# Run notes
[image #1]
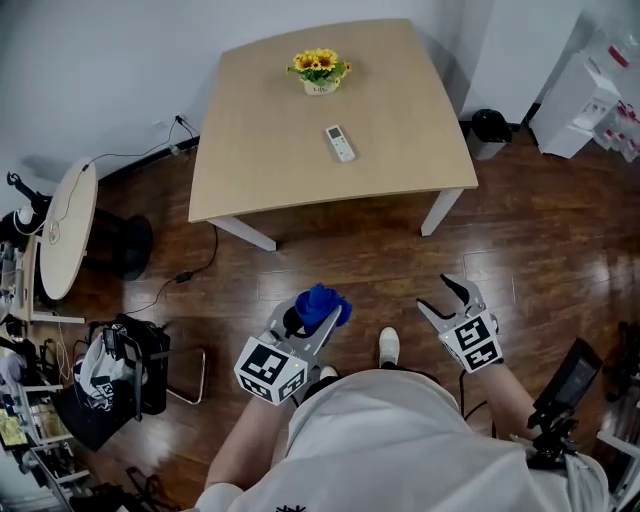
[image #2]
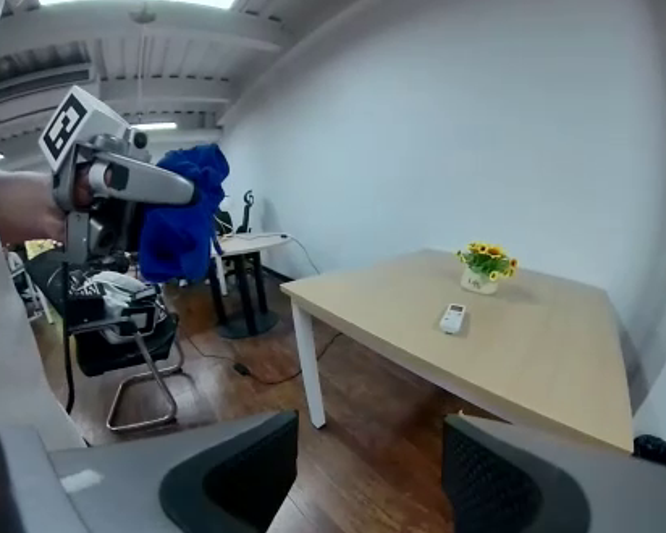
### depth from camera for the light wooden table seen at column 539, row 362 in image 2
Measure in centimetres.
About 32.0 cm.

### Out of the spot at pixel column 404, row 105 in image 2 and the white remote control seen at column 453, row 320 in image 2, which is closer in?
The white remote control seen at column 453, row 320 in image 2.

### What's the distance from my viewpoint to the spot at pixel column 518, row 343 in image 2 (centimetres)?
About 39.1 cm.

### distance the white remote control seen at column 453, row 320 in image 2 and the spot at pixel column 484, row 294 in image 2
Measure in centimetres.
About 28.6 cm.

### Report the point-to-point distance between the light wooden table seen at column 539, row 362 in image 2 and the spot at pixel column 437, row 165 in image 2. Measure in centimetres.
About 118.1 cm.

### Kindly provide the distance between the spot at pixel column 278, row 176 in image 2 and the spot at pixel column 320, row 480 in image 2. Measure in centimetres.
About 258.2 cm.

